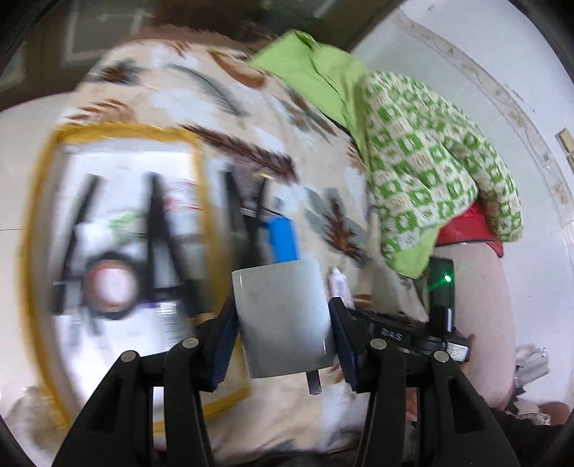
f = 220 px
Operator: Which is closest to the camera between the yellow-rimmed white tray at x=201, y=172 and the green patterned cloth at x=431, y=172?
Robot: The yellow-rimmed white tray
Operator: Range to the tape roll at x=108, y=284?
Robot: 5.9 in
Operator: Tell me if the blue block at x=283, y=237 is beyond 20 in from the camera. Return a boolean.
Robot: False
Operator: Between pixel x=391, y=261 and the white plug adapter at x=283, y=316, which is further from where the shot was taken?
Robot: Pixel x=391, y=261
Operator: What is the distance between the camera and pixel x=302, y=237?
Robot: 11.9 in
